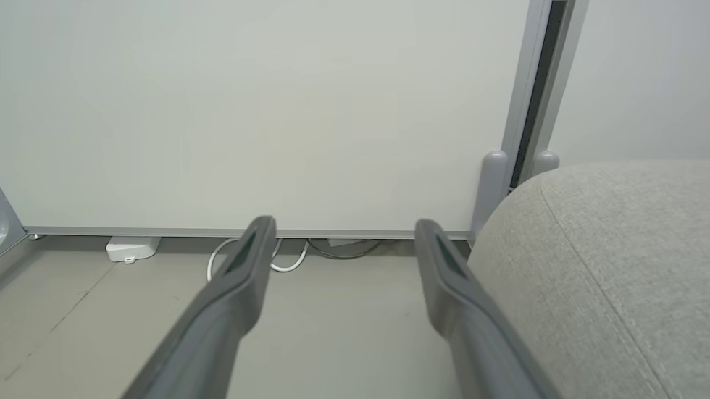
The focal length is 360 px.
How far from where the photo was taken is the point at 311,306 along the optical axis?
631 mm

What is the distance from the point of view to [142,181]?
65.0cm

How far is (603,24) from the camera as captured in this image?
1.597ft

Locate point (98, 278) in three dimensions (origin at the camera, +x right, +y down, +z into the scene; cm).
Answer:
(-52.2, 16.0, 69.7)

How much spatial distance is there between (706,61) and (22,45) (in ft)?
3.353

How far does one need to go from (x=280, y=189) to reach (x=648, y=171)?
521 millimetres

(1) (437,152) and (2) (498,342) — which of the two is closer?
(2) (498,342)

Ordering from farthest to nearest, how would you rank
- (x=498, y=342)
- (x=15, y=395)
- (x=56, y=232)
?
(x=56, y=232) > (x=15, y=395) > (x=498, y=342)

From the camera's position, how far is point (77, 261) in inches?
29.19

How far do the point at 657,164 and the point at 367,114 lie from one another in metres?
0.373

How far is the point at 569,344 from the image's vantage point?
0.193 meters

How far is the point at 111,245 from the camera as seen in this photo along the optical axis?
2.429 feet

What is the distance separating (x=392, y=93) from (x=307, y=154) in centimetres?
17.2

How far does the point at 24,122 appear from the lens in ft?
1.959

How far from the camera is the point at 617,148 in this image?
57.9 cm

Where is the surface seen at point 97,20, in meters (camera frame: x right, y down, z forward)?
(-0.380, -0.264, 0.510)

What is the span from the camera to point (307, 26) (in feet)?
1.660

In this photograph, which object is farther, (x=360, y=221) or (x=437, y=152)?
(x=360, y=221)

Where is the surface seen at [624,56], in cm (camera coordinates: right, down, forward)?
(38.2, -20.3, 50.6)

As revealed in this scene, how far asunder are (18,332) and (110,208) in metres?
0.260

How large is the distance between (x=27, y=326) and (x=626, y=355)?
842mm

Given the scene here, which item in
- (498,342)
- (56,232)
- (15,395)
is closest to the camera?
(498,342)

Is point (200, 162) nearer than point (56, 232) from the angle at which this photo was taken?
Yes
